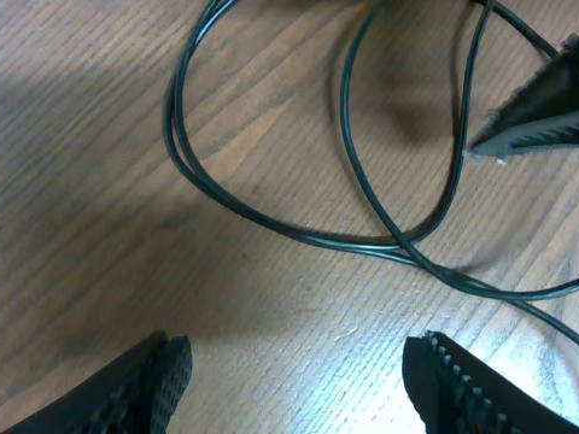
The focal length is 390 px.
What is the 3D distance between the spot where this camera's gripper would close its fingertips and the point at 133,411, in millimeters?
37

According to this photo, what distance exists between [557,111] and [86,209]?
0.725 feet

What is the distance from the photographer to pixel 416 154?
227 mm

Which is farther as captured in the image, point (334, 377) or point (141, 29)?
point (141, 29)

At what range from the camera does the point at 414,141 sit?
0.228m

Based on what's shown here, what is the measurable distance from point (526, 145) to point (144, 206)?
0.621ft

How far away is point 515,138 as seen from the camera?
0.150 meters

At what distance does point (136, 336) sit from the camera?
0.670 ft

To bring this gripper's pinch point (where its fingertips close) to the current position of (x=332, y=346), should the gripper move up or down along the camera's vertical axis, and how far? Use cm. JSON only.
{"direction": "down", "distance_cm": 3.4}

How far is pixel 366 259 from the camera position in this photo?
0.214 meters

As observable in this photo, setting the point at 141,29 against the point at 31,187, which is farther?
the point at 141,29

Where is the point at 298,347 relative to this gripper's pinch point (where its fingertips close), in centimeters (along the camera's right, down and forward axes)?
(0.4, 3.5, 10.9)

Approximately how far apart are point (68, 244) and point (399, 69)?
0.216m

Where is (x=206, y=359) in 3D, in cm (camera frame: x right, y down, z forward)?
(-4.2, 7.4, 20.2)

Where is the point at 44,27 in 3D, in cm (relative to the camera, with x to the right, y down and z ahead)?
(-15.0, -11.6, 24.0)

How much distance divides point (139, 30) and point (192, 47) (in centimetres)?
3.7

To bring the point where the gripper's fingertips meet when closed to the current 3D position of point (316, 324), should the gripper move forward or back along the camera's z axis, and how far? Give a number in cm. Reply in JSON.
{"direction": "forward", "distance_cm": 11.1}

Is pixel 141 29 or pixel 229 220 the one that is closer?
pixel 229 220

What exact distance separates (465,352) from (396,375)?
133 mm

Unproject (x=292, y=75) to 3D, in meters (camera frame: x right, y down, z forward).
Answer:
(0.002, -0.085, 0.236)

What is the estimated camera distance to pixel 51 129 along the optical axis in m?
0.227

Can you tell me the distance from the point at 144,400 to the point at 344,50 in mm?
221

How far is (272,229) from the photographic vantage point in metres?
0.215

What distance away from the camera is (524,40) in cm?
24.3

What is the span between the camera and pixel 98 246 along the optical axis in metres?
0.214
